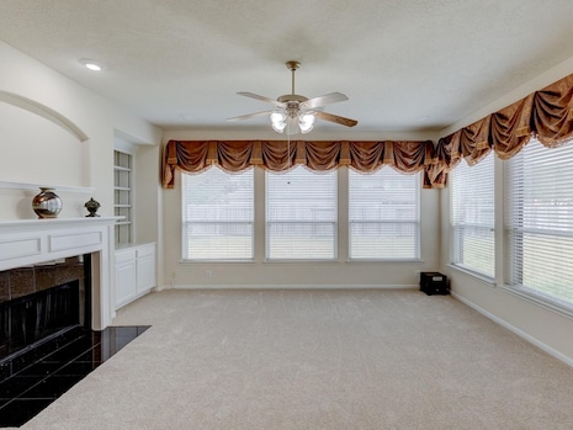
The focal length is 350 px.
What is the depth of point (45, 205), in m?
3.070
